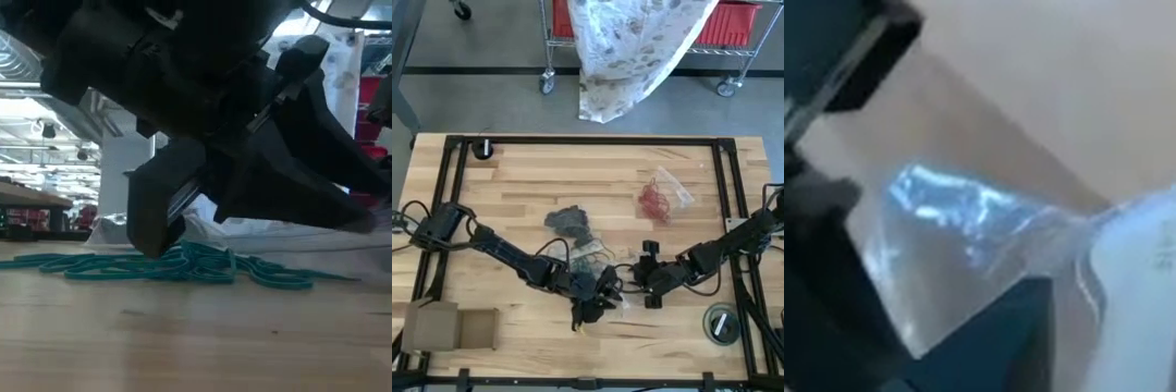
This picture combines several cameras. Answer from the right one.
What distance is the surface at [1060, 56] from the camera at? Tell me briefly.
Measured from the camera, the surface at [1060, 56] is 20.9 centimeters away.
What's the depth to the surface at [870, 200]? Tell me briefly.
From the lens, the surface at [870, 200] is about 25.5 centimeters away.
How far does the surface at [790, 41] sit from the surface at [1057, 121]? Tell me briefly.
The straight-line distance between the surface at [1057, 121] and the surface at [790, 41] is 7.9 centimeters.
